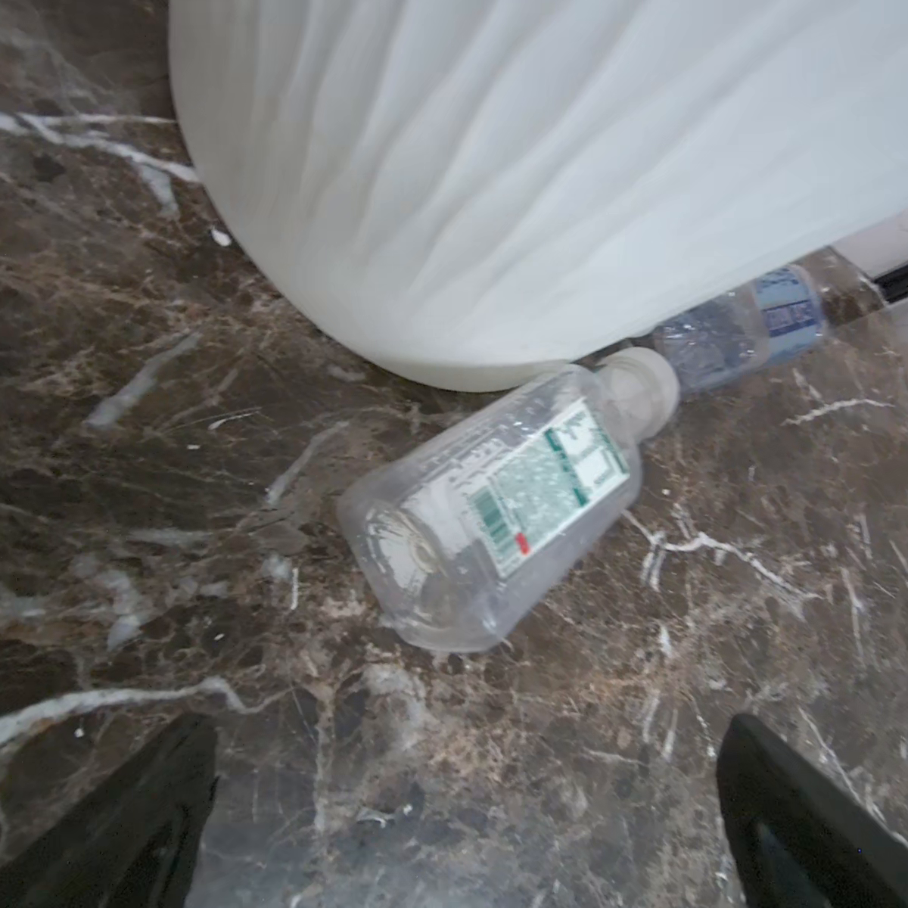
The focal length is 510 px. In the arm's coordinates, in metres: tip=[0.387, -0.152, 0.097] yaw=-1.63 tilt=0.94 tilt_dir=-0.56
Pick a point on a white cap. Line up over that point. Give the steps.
White cap: at (635, 373)
Where the gripper would land: (312, 703)
Error right in the image ≈ 0.122 m
Error up in the image ≈ 0.123 m
Image right, in the arm's axes = (cos(yaw), sin(yaw)) = (cos(-1.63), sin(-1.63)) = (-0.059, -0.998)
Image up, in the arm's axes = (-sin(yaw), cos(yaw)) = (0.998, -0.059)
Move = error right * image right + error up * image up = 0.122 * (-0.059, -0.998) + 0.123 * (0.998, -0.059) = (0.116, -0.129) m
New position = tip + move = (0.387, -0.152) + (0.116, -0.129) = (0.503, -0.281) m
Distance to move = sqrt(0.116^2 + (-0.129)^2) = 0.173 m
Lined up before the move (within 0.02 m)? 0.173 >= 0.02, so no
